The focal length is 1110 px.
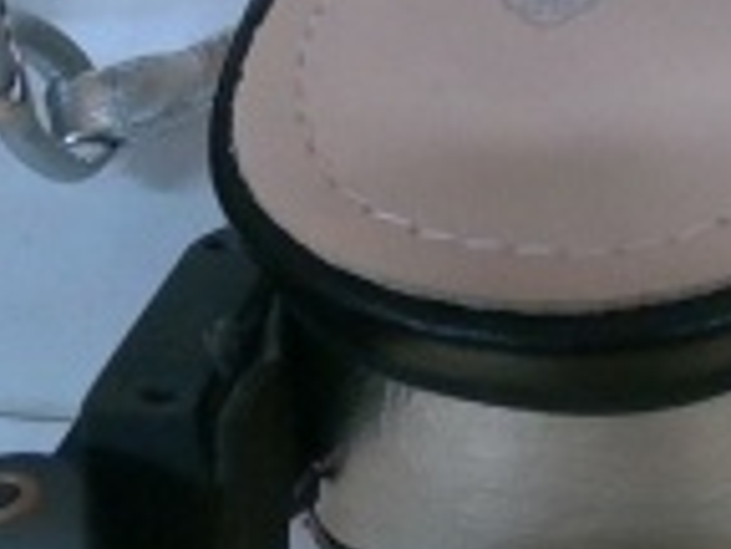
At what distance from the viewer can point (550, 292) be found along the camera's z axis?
60 millimetres

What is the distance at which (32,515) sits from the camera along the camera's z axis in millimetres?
63

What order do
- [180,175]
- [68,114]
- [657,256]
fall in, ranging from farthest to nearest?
[180,175]
[68,114]
[657,256]

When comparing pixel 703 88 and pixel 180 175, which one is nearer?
pixel 703 88

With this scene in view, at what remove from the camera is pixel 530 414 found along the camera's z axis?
67 mm

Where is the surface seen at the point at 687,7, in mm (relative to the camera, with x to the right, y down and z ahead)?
(21, -18, 71)

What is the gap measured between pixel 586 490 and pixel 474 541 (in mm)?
13

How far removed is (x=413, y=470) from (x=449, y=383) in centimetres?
1.6

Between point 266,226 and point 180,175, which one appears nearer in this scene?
point 266,226

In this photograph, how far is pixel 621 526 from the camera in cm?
7.7

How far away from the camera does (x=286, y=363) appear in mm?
79

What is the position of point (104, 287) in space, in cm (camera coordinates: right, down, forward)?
(-3.2, 0.1, 14.2)

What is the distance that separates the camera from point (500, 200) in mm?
63

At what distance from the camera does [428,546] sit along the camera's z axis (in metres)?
0.09

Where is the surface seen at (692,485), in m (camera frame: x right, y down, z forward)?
(0.022, 0.014, 0.072)

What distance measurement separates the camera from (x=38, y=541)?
6.1 centimetres

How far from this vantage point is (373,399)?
0.238ft

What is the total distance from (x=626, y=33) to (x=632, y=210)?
14 millimetres

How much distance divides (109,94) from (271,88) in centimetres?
4.5

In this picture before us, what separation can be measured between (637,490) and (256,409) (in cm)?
2.6

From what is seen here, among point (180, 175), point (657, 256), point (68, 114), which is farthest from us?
point (180, 175)
